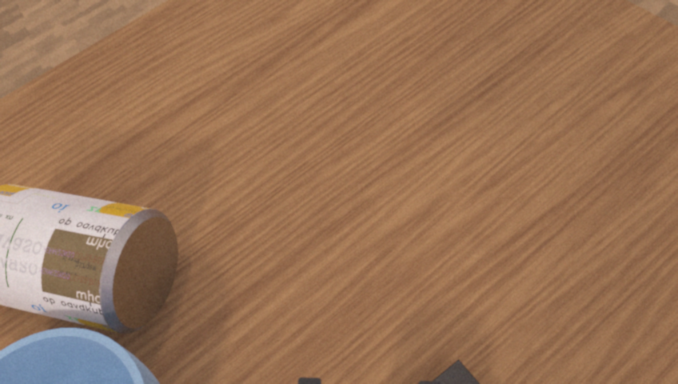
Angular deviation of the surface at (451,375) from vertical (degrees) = 90
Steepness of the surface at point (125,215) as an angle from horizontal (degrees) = 31
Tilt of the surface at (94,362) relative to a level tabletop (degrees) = 79
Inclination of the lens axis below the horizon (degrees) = 57
